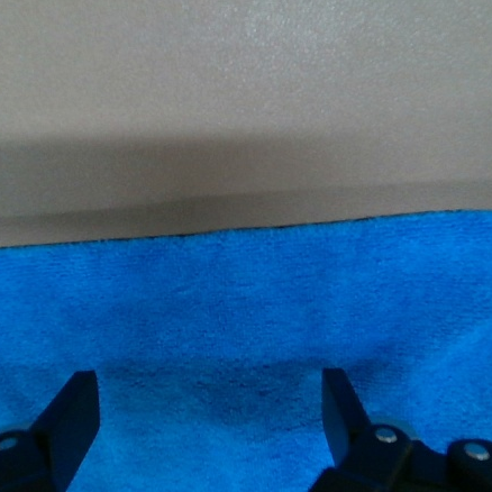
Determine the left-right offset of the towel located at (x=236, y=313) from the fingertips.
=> Roughly 1.0 cm to the right.
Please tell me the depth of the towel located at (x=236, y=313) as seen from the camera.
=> It's about 14.4 cm away.
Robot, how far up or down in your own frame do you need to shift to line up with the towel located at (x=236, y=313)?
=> You need 3.2 cm up.
